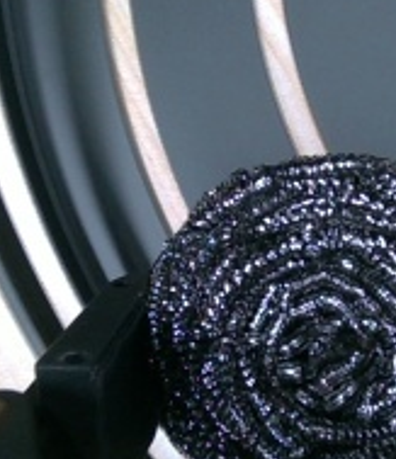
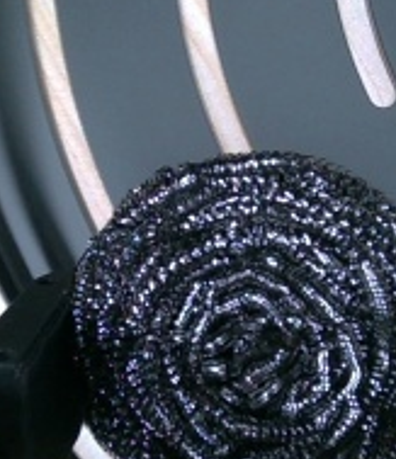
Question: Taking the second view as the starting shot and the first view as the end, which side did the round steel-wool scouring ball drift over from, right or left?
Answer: left

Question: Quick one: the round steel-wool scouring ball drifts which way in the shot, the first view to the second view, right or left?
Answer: left

